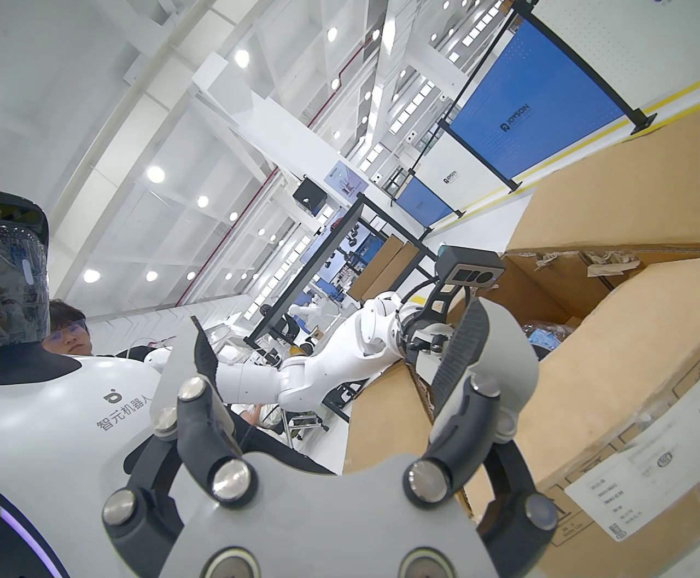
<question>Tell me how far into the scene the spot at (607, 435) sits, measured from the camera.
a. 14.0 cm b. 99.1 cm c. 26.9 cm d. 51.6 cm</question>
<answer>a</answer>
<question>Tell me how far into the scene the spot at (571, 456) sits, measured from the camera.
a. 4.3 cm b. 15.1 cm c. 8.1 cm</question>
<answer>b</answer>
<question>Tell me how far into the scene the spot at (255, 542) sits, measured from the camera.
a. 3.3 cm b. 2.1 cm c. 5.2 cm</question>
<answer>c</answer>
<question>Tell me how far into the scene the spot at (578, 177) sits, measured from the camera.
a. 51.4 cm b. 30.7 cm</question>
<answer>b</answer>
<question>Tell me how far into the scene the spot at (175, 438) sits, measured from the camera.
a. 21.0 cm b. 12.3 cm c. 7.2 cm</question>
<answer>c</answer>
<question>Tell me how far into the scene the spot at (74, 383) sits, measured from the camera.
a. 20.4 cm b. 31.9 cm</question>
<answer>b</answer>
